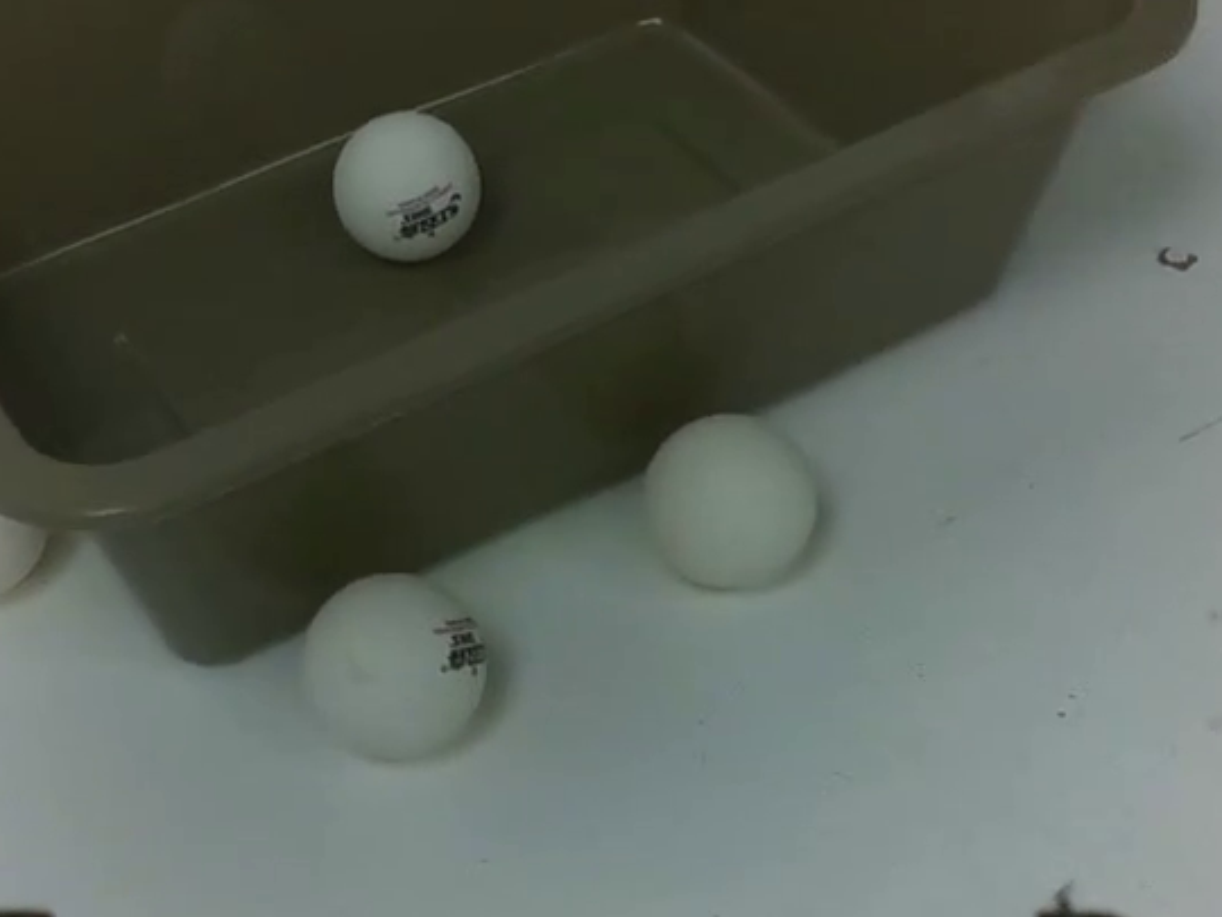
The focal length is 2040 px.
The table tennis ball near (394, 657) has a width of 40 mm.
